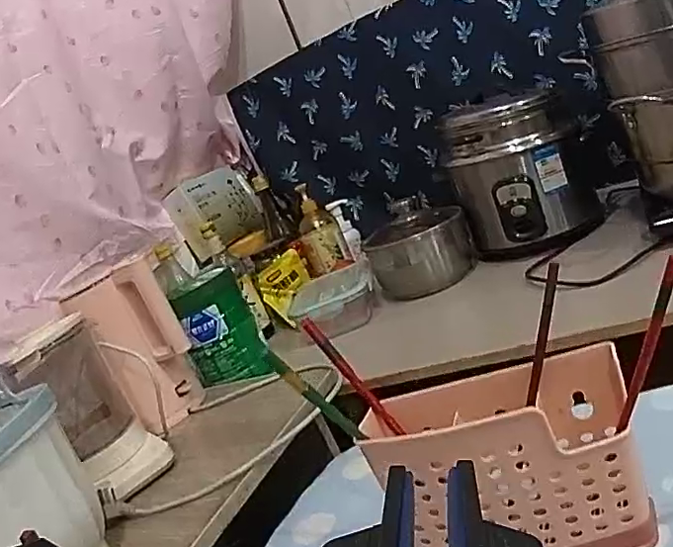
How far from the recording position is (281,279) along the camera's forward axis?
1.191m

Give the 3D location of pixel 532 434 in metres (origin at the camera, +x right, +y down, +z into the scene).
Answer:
(0.121, 0.100, 0.358)

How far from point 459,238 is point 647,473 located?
2.063ft

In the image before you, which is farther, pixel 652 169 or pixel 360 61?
pixel 360 61

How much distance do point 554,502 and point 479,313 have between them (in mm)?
496

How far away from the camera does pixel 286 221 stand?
130.8 cm

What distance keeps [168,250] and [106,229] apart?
0.170m

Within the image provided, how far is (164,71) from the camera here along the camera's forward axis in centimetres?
120.7

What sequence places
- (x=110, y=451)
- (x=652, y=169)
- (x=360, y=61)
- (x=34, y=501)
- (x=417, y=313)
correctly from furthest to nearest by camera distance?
(x=360, y=61) > (x=417, y=313) > (x=652, y=169) > (x=110, y=451) > (x=34, y=501)

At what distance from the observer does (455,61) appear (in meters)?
1.180

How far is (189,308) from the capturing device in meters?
0.923

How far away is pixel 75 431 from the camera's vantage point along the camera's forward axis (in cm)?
75.3

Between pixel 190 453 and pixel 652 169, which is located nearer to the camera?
pixel 190 453

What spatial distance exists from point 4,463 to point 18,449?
0.77 inches

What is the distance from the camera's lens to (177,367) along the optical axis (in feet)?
2.902

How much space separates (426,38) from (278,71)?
352mm

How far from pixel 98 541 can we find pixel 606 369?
503 millimetres

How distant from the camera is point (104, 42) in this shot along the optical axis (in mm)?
1121

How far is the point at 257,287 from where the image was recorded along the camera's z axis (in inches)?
46.82

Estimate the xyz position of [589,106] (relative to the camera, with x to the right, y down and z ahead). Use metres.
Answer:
(0.486, -0.341, 1.107)

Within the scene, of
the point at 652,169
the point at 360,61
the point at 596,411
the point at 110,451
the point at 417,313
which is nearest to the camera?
the point at 596,411

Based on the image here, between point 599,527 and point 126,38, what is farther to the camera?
point 126,38

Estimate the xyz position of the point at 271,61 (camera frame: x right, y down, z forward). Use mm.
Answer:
(-173, -524, 1459)
